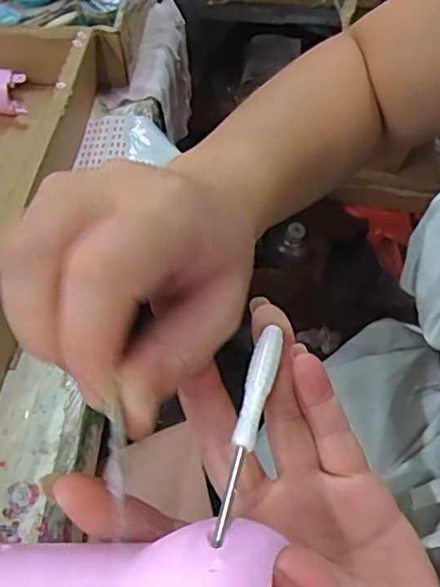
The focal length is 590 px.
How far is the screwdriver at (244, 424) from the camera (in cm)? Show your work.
Edge pixels: (274, 324), (219, 547)
Real size parallel to the image plane ≈ 7.2 cm
Apparent size = sqrt((274 - 219)^2 + (547 - 324)^2) = 230 px
Depth = focal length * real size / apparent size = 590 * 7.2 / 230 = 18.5 cm
